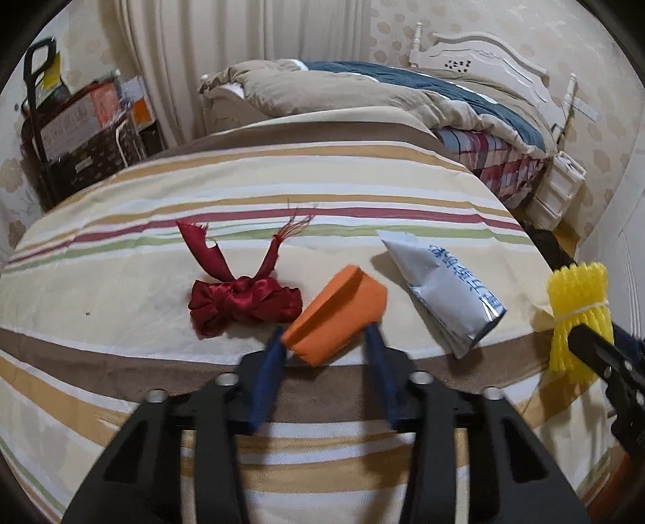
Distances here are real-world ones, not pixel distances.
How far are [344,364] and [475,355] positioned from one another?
78 mm

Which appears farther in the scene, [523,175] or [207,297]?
[523,175]

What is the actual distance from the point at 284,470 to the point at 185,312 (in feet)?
0.342

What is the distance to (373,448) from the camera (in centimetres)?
9.1

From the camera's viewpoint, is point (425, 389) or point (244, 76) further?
point (244, 76)

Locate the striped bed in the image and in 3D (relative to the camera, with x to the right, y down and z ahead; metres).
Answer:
[282, 173], at (-0.041, -0.095, 0.227)

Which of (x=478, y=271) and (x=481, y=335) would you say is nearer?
(x=481, y=335)

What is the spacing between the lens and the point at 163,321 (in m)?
0.126

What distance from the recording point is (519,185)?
0.948m

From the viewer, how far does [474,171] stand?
1.868 ft

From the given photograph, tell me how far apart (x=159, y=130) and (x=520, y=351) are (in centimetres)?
193.1

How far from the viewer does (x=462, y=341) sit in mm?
111

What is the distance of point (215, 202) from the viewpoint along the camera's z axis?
0.653 feet

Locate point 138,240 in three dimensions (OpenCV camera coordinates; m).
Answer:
(-0.161, -0.027, 0.169)

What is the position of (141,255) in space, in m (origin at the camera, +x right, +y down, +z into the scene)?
(-0.147, -0.012, 0.159)

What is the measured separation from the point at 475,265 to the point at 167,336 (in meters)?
0.214

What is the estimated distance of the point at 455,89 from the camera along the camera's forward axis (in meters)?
0.968

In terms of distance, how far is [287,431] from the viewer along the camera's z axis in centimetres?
9.6
